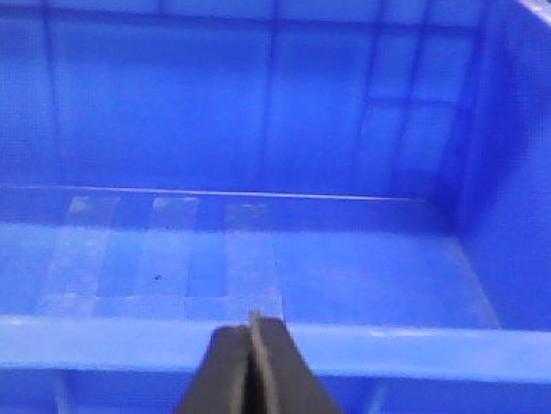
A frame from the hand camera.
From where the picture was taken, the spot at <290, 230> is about 43.5 centimeters away.
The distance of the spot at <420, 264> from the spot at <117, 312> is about 18.2 centimeters.
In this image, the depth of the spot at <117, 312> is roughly 36.4 centimeters.
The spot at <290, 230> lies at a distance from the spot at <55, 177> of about 16.0 centimeters.
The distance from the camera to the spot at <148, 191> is 45.6 centimeters.
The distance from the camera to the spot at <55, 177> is 44.7 centimeters.
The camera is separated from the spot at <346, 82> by 42.3 centimeters.
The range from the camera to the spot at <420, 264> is 41.9 centimeters.
